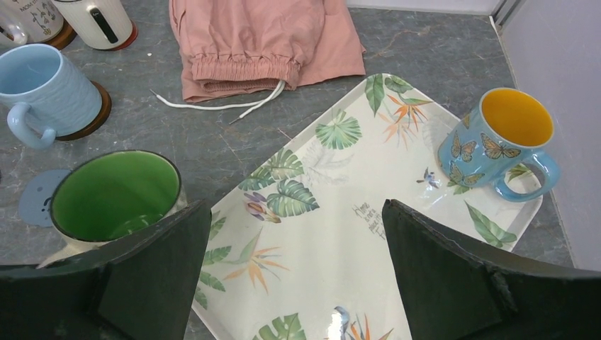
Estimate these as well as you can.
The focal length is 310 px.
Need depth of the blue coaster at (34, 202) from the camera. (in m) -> 0.412 meters.
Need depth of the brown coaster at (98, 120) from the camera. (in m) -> 0.461 meters.
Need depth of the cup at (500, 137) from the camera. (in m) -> 0.331 meters.
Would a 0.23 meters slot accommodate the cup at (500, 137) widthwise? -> Yes.
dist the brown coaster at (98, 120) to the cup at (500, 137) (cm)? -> 53.9 centimeters.
